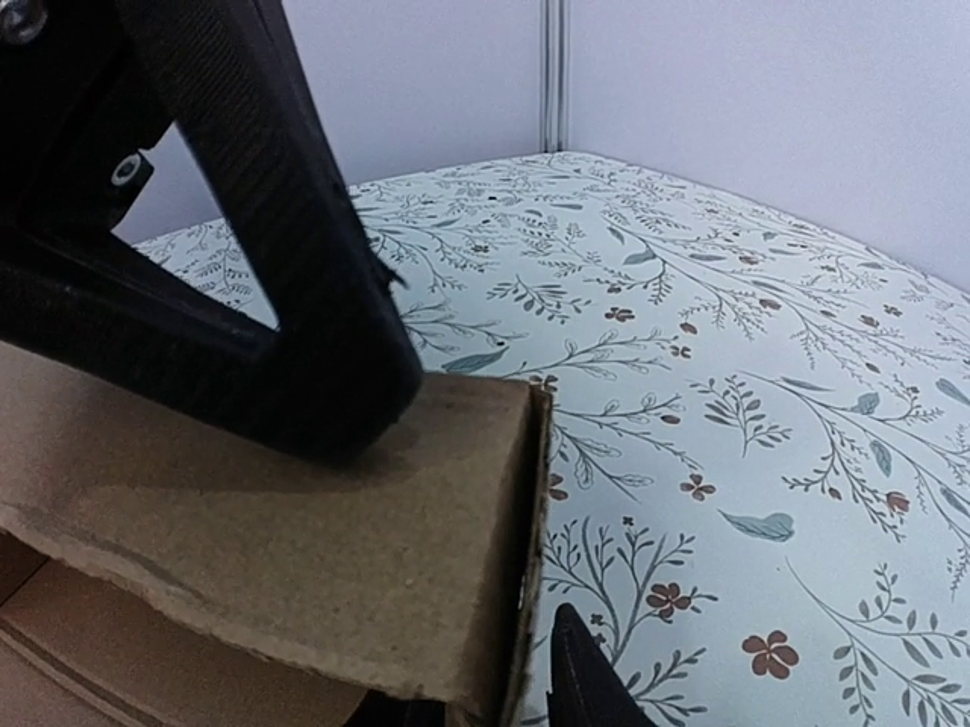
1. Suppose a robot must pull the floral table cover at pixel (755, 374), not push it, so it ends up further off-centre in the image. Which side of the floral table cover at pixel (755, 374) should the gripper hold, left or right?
right
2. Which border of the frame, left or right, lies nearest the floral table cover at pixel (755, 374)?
right
